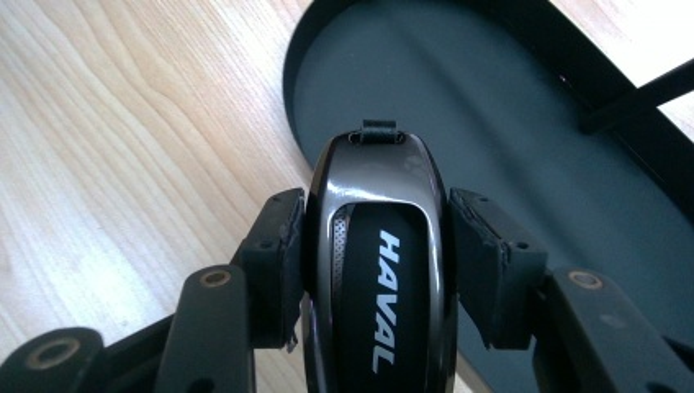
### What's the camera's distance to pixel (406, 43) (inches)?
8.5 inches

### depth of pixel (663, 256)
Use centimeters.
19.4 centimeters

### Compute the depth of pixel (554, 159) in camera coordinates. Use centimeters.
20.3 centimeters

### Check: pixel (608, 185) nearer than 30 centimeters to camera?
yes

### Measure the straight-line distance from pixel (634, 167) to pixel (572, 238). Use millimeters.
55 millimeters

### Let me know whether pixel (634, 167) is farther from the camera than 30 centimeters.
no

